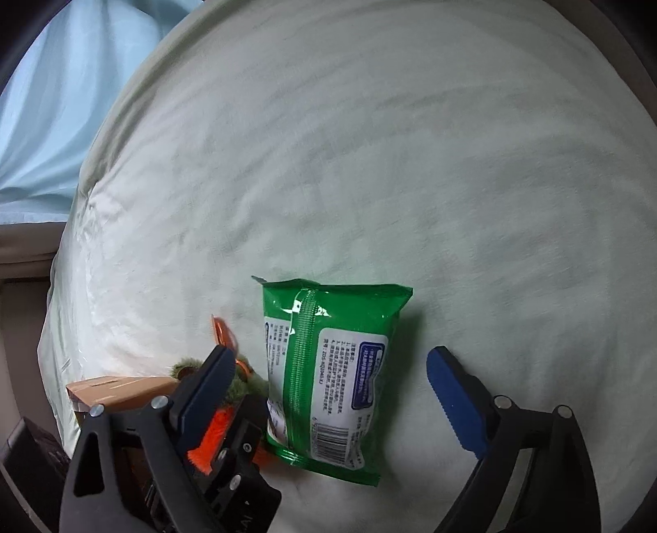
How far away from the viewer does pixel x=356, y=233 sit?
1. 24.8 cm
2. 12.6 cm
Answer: 2
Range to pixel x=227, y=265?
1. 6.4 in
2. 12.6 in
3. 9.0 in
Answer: 1
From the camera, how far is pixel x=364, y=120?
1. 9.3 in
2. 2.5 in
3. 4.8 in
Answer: 3
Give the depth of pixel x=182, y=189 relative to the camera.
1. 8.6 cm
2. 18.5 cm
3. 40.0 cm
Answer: 2
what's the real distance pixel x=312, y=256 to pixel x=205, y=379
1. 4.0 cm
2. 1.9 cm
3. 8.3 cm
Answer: 3
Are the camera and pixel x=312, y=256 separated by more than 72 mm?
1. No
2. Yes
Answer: 2
